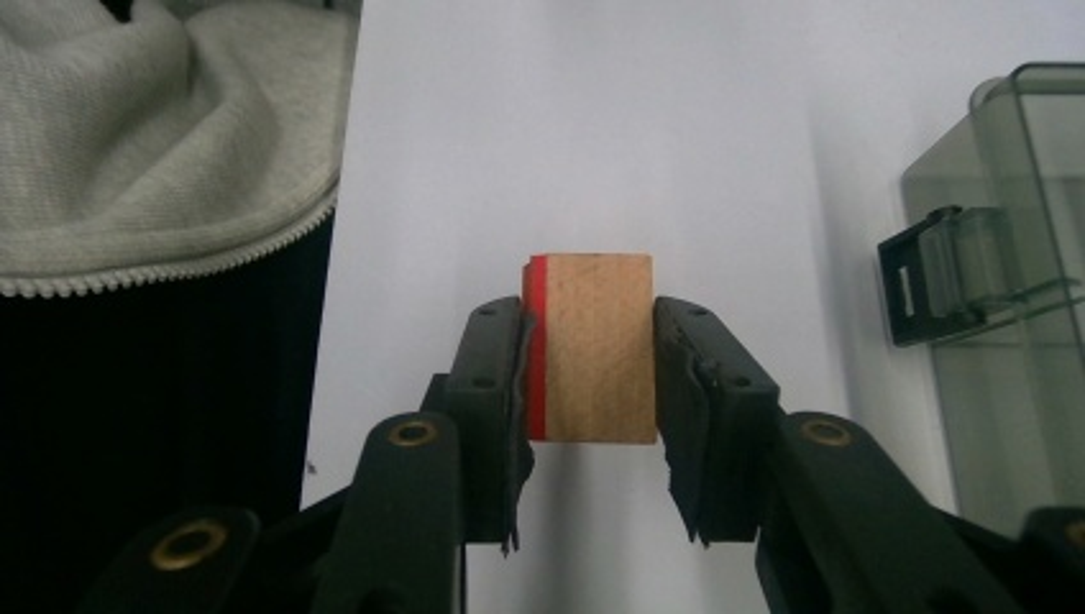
Could you tell me the width of the small wooden block? It's about 2.0 cm across.
How long is the small wooden block physically? I'd put the small wooden block at 2.9 cm.
I need to know which of the grey zipped garment and the small wooden block is farther from the camera. Probably the grey zipped garment.
From the camera, how far is the latch? Approximately 11.9 cm.
